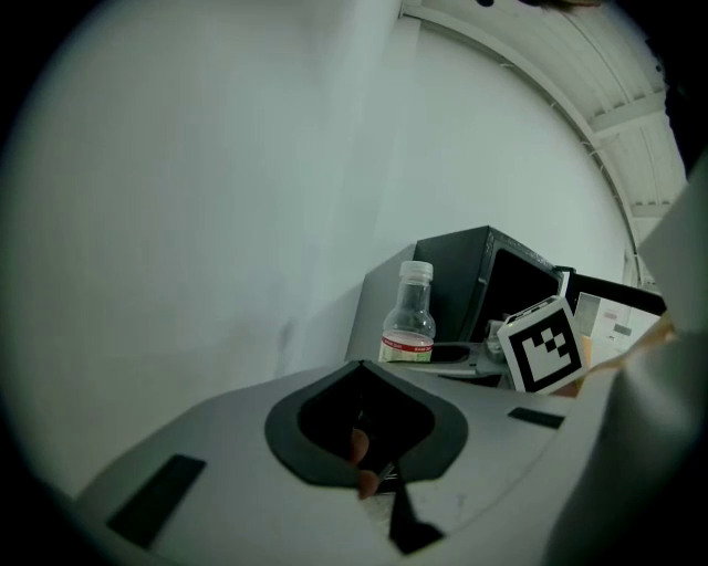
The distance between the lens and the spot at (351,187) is 51cm.
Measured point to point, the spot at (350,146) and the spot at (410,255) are 45cm apart.
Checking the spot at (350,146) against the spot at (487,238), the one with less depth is the spot at (487,238).
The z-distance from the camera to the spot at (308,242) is 49cm.
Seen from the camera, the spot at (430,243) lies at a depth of 50cm.
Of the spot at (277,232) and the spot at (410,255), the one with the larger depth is the spot at (410,255).
